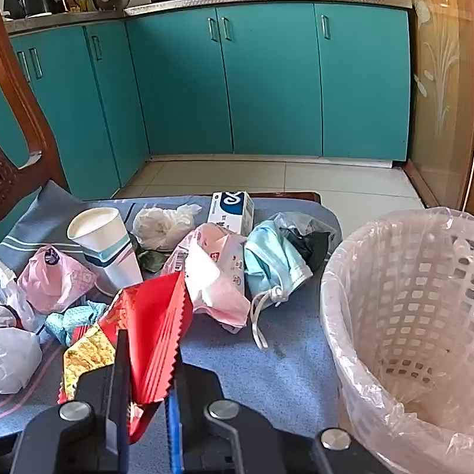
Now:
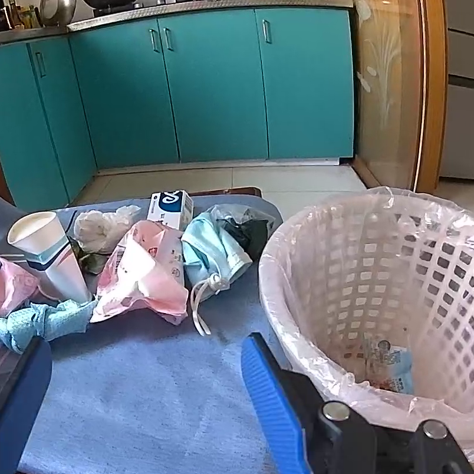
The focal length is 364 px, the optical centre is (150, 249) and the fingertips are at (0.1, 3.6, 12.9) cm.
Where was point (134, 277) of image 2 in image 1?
[198, 285]
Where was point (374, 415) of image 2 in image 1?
[417, 447]
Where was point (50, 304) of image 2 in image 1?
[108, 303]
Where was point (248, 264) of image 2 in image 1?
[309, 278]
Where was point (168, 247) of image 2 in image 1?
[230, 253]
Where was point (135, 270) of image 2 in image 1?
[199, 276]
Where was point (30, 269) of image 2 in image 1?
[88, 263]
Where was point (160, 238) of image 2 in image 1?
[222, 243]
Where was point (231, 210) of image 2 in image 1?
[294, 219]
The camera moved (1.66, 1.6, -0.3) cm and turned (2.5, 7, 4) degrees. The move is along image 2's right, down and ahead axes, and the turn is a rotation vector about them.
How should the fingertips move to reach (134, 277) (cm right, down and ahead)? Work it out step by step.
In image 1: (198, 285)
Lens distortion: small
Corrected for the turn = (198, 285) rotated by (-2.5, -7, -4) degrees = (156, 299)
Shift in x = 156 − 134 = 22 px
Pixels from centre = 156 − 150 = 6 px
Depth = (focal length × move right − pixels from centre × move ahead) / shift = (364 × 1.66 − 6 × (-0.3)) / 22 = (604.24 − (-1.8)) / 22 = 606.04 / 22 = 27.5 cm
Right of the camera = (x − centre x) × depth / focal length = (134 − 150) × 27.5 / 364 = -1.2 cm
Down from the camera = (y − centre y) × depth / focal length = (277 − 249) × 27.5 / 364 = 2.1 cm
From the fingertips = (right, down, depth) − fingertips = (-1.2, 2.1, 27.5) − (0.1, 3.6, 12.9) = (-1.3, -1.5, 14.6) cm
Would the fingertips close on that exact spot? no
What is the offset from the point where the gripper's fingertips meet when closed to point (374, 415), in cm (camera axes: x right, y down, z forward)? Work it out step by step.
In image 1: (417, 447)
Lens distortion: too large to triangulate
Estimated depth ≈ 15.0 cm
Right of the camera ≈ 11.8 cm
Down from the camera ≈ 8.7 cm
From the fingertips = (right, down, depth) − fingertips = (11.8, 8.7, 15.0) − (0.1, 3.6, 12.9) = (11.7, 5.1, 2.1) cm
Would the fingertips close on that exact spot? no
